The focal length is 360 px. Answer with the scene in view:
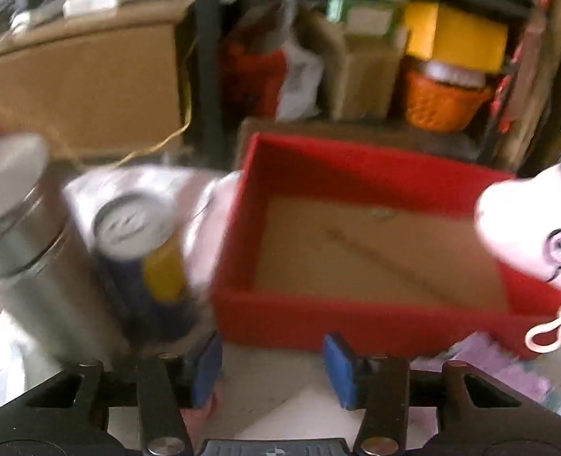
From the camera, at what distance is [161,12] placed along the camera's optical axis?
1.537 feet

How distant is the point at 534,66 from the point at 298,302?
597 millimetres

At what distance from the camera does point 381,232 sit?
13.71 inches

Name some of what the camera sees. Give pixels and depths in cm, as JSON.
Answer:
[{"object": "red box", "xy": [314, 317], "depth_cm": 21.6}, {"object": "steel flask", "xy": [20, 244], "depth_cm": 11.3}, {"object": "drink can", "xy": [145, 259], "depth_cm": 18.2}]

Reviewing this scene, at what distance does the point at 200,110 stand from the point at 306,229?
0.380 meters

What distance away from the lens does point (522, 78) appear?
19.28 inches

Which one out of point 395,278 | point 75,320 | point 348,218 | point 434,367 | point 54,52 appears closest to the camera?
point 75,320

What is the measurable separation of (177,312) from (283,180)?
183mm

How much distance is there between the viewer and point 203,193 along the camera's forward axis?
369 mm

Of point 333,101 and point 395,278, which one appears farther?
point 333,101

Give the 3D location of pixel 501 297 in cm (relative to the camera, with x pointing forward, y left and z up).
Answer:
(30.0, -21.7, -6.4)

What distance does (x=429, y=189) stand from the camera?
0.353 metres

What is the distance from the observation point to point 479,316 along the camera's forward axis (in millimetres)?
208

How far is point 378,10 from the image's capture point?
587mm

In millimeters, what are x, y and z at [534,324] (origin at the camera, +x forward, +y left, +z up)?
(210, -188, -67)

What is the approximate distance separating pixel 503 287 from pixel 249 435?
0.275 metres

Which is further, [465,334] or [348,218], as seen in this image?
[348,218]

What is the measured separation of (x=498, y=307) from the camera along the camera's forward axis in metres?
0.292
